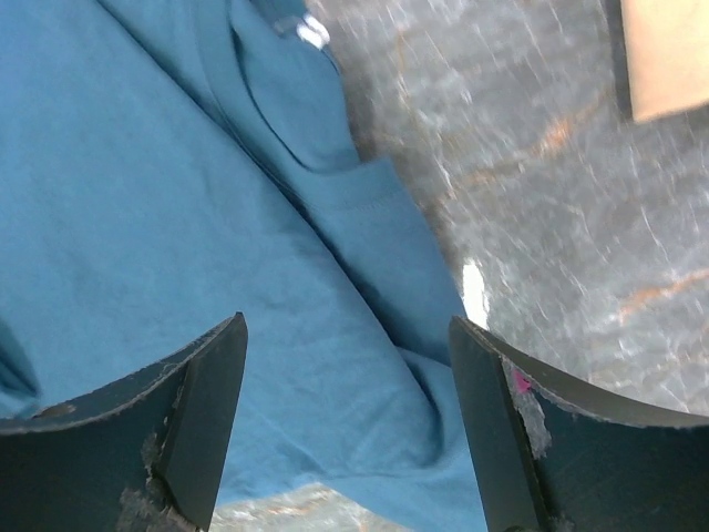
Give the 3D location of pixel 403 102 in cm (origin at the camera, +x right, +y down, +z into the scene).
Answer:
(2.8, -9.1, 24.0)

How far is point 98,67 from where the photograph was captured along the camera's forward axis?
25.3 cm

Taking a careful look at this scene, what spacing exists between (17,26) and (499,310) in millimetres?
338

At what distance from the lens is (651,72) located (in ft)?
0.667

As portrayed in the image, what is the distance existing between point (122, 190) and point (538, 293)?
0.256 metres

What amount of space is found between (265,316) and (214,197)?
2.96 inches

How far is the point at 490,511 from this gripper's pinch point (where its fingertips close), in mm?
68

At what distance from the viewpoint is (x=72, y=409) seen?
0.245ft

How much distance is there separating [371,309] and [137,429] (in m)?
0.157

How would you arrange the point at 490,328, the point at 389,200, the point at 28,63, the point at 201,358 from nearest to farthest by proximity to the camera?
the point at 201,358 < the point at 389,200 < the point at 490,328 < the point at 28,63

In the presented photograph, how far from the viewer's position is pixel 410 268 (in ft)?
0.747

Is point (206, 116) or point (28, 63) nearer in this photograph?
point (206, 116)

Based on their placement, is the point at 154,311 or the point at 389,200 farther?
the point at 154,311

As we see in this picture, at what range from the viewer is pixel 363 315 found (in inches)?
8.62

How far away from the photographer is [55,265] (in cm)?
28.0

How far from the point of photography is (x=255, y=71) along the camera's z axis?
0.233 meters

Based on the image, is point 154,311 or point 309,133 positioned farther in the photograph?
point 154,311

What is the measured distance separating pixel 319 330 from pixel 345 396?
0.118 feet

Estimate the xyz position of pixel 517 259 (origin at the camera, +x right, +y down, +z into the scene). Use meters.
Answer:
(0.092, -0.004, 0.240)

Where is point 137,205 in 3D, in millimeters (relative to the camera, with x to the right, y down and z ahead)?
(-133, -38, 267)

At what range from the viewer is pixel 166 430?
8.6 cm

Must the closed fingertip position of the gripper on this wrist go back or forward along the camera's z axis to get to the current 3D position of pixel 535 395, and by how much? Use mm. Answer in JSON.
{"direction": "back", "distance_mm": 67}

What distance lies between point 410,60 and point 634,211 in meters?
0.145

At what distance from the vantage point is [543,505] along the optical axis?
7.8 centimetres

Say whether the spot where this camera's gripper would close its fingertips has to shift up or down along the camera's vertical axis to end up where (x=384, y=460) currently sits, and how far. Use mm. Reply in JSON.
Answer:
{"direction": "down", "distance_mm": 71}

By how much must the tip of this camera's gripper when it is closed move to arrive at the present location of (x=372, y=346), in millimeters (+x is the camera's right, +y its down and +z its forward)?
(12, 19, 66)

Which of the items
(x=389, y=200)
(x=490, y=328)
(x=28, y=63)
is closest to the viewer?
(x=389, y=200)
